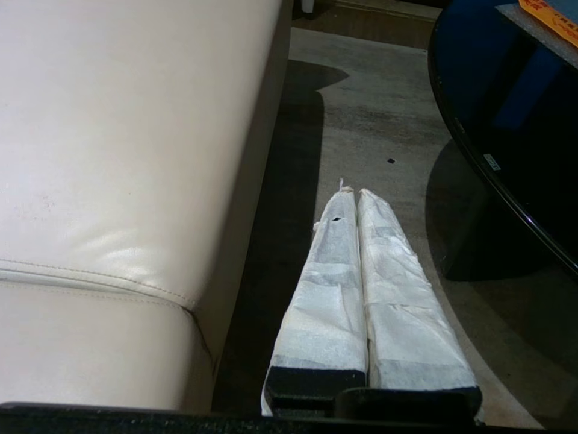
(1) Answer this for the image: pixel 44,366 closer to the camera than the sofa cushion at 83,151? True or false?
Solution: True.
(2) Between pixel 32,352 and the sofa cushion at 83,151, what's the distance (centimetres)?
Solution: 19.2 centimetres.
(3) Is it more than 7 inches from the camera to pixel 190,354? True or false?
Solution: True.
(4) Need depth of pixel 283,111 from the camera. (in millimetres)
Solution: 1121 millimetres.
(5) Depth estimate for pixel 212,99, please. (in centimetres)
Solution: 45.1 centimetres.
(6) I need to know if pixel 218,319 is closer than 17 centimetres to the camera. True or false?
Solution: False.
